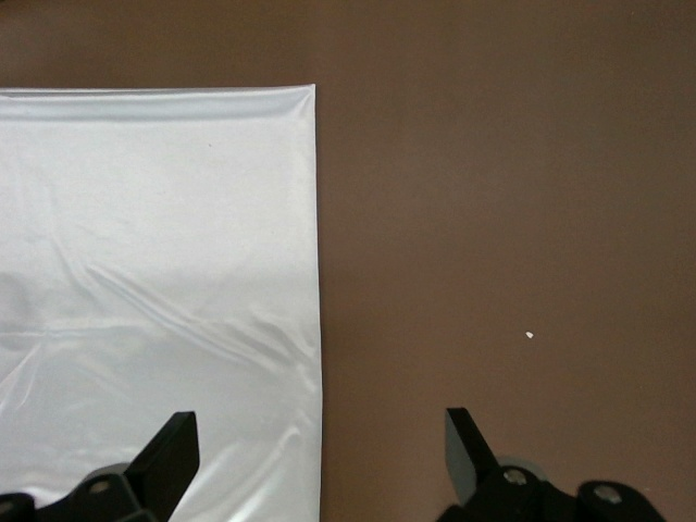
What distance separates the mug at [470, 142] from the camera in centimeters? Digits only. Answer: no mug visible
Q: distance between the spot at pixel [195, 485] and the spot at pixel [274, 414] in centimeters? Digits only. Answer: 17.1
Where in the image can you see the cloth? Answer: [163, 239]
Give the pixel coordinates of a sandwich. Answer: not in frame
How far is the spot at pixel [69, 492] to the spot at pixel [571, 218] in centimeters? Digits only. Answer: 85.9
